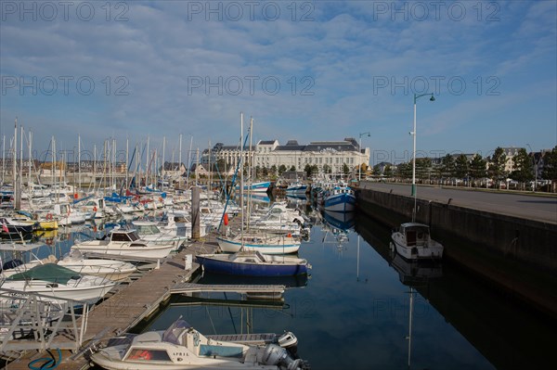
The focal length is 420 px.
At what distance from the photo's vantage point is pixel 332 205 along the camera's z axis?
2645 inches

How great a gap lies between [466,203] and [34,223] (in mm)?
37803

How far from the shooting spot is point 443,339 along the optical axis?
16.3 meters

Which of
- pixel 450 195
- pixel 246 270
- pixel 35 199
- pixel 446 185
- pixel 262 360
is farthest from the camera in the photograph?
pixel 446 185

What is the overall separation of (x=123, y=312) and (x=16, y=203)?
118ft

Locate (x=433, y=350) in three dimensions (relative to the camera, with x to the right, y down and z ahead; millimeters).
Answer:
(5626, 6049, 15219)

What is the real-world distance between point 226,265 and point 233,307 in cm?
434

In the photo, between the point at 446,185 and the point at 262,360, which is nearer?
the point at 262,360

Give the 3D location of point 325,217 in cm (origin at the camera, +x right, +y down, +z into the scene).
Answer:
(678, 470, 6047)

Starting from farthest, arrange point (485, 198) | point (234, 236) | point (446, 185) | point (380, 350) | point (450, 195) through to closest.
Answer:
point (446, 185)
point (450, 195)
point (485, 198)
point (234, 236)
point (380, 350)

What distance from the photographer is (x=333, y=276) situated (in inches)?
1022

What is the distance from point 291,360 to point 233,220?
3466 cm

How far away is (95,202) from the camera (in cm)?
5216

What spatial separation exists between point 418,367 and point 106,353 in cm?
976

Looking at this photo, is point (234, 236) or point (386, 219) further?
point (386, 219)

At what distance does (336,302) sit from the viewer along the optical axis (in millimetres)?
20641

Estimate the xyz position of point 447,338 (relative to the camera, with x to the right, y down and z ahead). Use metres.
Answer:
(6.65, 6.05, 16.41)

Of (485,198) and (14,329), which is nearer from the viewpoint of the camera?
(14,329)

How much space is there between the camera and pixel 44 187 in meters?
75.7

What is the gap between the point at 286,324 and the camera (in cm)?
1748

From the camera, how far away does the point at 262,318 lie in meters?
18.1

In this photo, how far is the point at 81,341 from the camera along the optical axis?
41.0ft

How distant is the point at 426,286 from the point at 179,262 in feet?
47.6
